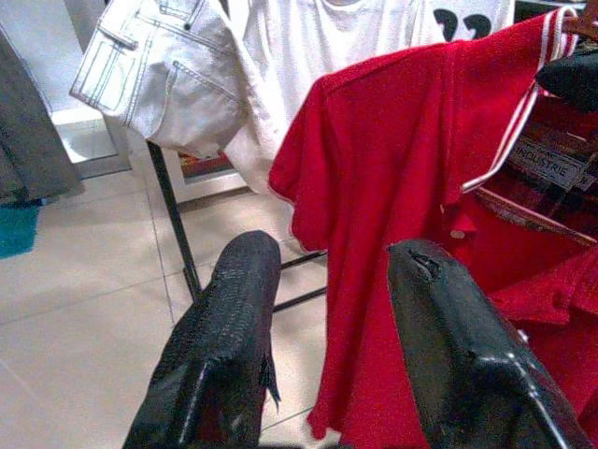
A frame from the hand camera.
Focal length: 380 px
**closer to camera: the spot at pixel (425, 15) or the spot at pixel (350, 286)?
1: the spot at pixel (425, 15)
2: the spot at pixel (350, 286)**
2: the spot at pixel (350, 286)

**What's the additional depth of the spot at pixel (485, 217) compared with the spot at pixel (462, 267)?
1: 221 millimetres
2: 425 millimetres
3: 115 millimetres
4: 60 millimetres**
1: 221 millimetres

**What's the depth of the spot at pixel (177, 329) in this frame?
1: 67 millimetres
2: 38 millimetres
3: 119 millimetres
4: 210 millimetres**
1: 67 millimetres

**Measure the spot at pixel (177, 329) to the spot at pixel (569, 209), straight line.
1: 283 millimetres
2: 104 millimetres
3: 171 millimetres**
1: 283 millimetres

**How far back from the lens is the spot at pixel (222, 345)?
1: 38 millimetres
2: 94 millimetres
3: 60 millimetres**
3: 60 millimetres

